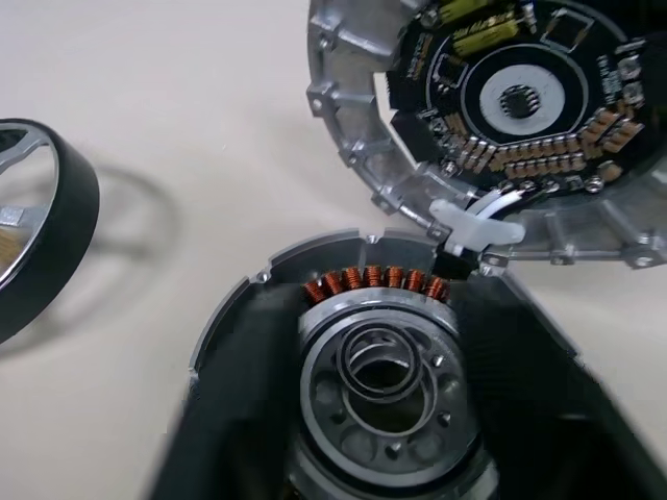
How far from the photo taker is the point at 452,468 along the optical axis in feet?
0.270

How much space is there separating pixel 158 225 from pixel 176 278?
0.027 meters

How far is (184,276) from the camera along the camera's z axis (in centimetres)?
14.8

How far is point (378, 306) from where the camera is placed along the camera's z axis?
0.107 m

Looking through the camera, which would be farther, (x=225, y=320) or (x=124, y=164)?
(x=124, y=164)

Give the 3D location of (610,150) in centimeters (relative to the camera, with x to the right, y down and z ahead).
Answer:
(5.5, -2.0, 8.0)

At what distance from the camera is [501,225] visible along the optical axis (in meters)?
0.102

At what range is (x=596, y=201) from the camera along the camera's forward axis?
0.087m

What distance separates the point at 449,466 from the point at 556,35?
0.082 metres

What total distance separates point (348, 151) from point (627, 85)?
5.9 centimetres

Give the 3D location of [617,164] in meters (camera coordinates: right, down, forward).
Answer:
(0.059, -0.018, 0.083)

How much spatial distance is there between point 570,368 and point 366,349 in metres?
0.045

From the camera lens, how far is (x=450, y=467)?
82 millimetres

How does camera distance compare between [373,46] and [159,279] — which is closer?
[373,46]

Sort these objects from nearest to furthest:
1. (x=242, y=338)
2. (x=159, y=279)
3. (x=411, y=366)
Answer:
(x=242, y=338) < (x=411, y=366) < (x=159, y=279)

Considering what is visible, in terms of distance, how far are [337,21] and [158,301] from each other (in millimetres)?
105

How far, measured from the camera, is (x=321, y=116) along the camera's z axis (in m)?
0.101

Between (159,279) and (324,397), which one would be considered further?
(159,279)

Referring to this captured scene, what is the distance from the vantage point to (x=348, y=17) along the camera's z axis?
0.081m

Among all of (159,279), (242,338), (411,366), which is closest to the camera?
(242,338)

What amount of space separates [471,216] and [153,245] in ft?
0.373

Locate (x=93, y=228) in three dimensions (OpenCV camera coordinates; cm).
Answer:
(-7.2, -0.7, 12.8)

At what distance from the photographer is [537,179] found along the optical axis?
9.4 cm
